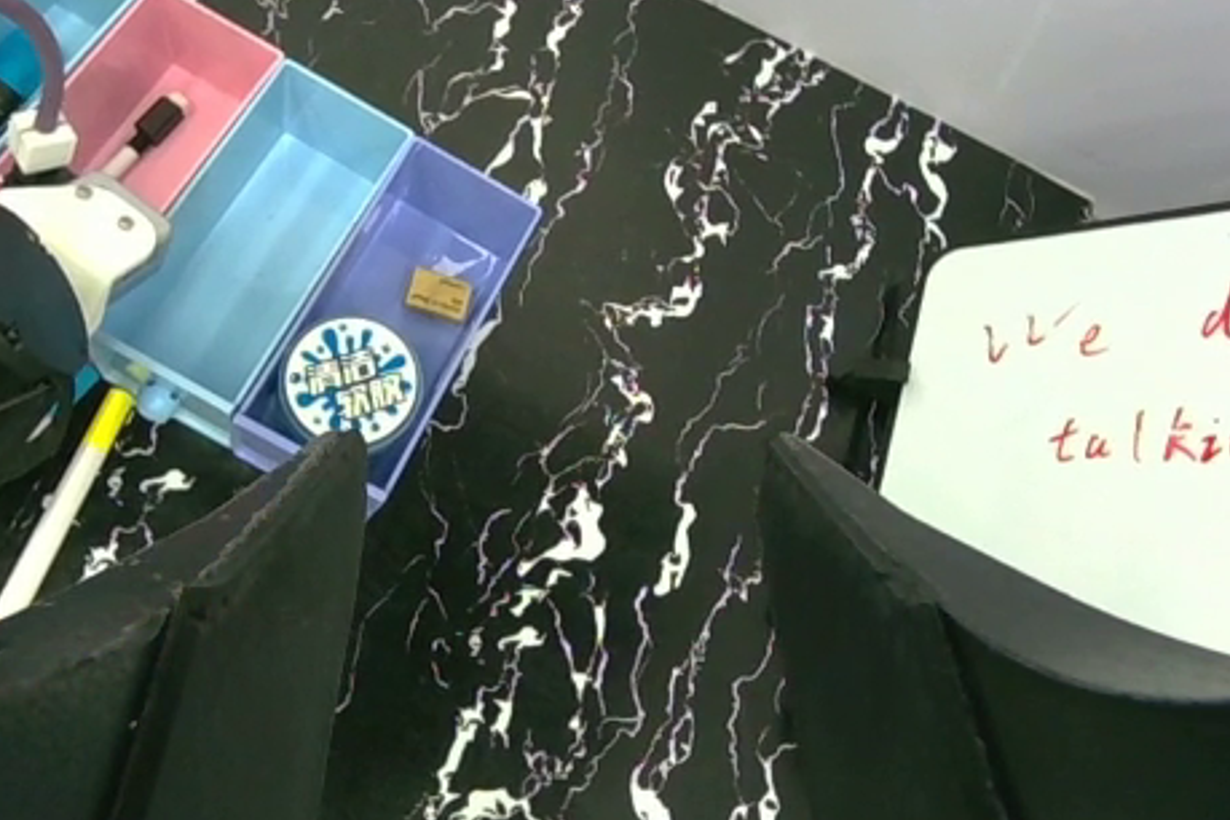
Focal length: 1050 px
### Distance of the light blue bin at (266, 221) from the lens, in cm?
55.9 cm

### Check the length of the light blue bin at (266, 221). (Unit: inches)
7.1 in

